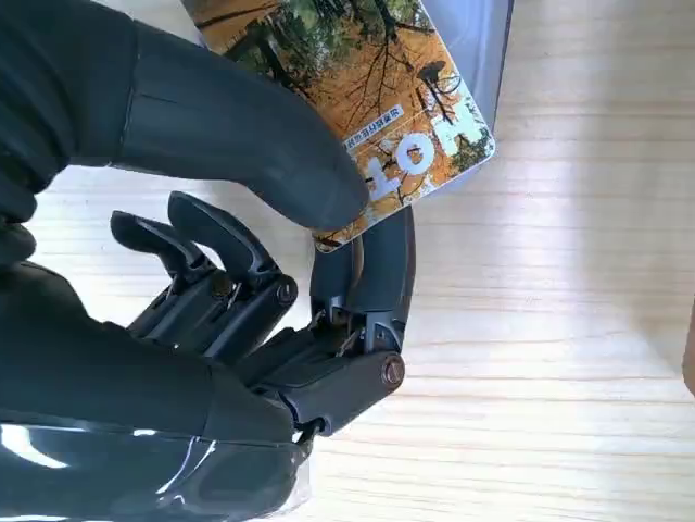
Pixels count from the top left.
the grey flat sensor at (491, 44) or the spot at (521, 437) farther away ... The spot at (521, 437)
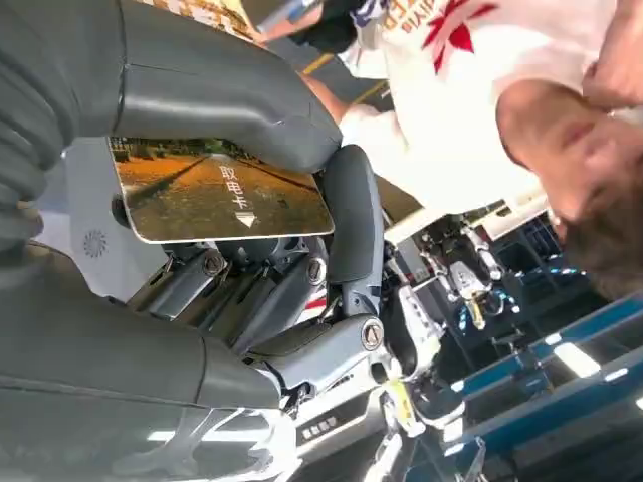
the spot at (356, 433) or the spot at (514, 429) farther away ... The spot at (356, 433)
